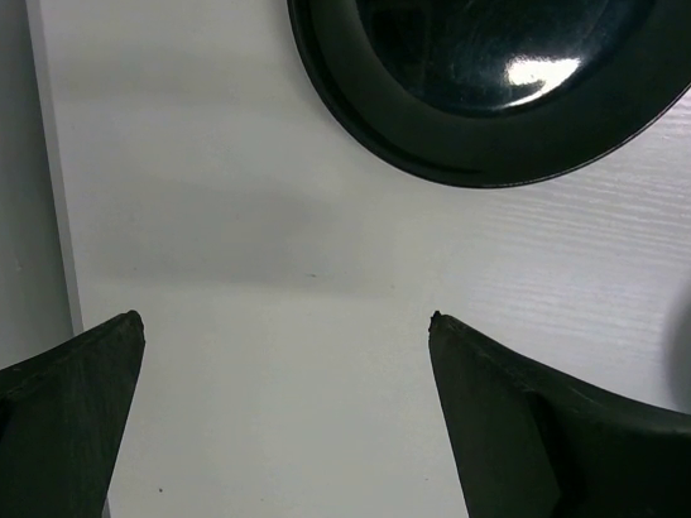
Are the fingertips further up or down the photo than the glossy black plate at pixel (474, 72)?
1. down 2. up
1.

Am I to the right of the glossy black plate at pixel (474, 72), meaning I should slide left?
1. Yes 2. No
2.

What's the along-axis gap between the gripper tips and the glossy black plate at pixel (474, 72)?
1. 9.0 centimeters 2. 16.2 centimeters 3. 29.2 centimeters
1.

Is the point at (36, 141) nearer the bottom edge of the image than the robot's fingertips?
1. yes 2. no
2.

